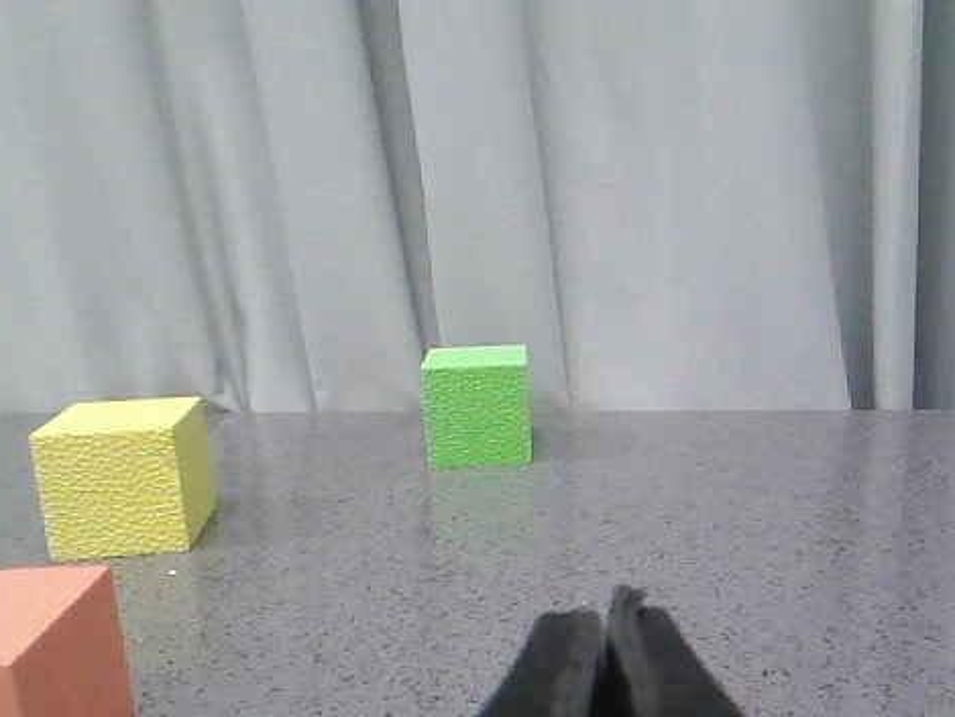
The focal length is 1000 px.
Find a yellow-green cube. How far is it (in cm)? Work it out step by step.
Pixel: (121, 467)
Edge pixels: (118, 401), (130, 554)
Span in the image = sqrt((130 - 118)**2 + (554 - 401)**2) = 153 px
Physical span ~ 7.6 cm
Depth = focal length * physical span / span in the image = 1000 * 7.6 / 153 = 49.7 cm
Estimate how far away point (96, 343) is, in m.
0.727
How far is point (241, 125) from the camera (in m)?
0.679
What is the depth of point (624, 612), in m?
0.113
